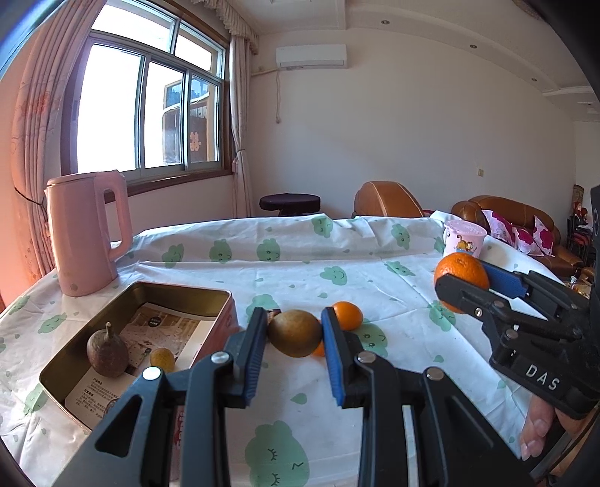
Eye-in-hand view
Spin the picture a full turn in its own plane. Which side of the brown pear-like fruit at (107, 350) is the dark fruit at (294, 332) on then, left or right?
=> right
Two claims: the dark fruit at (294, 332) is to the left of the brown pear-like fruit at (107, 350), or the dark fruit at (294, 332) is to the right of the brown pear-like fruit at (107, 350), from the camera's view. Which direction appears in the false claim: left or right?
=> left
